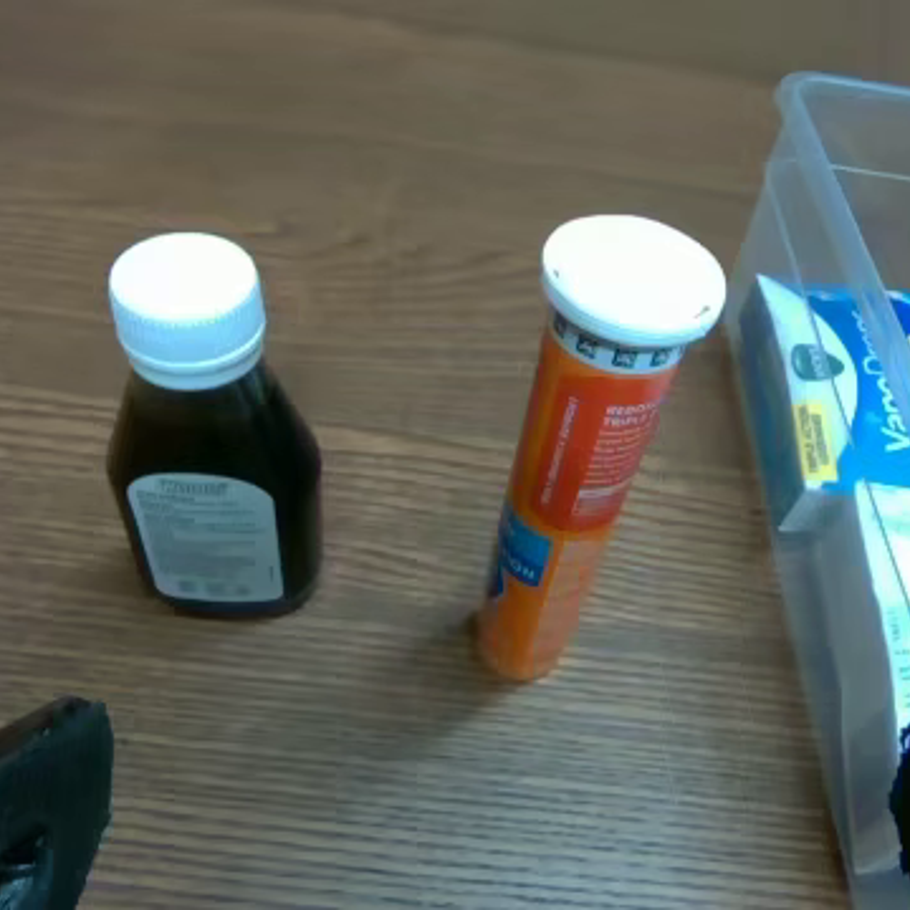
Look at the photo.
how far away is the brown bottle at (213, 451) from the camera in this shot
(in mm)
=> The camera is 186 millimetres from the brown bottle at (213, 451).
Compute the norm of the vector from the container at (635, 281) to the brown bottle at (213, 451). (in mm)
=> About 102 millimetres.
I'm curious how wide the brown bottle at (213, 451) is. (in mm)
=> It's about 42 millimetres across.
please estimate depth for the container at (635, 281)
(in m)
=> It's about 0.145 metres away.
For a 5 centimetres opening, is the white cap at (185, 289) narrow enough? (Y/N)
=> Y
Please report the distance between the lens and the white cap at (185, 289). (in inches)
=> Maybe 6.5 inches.
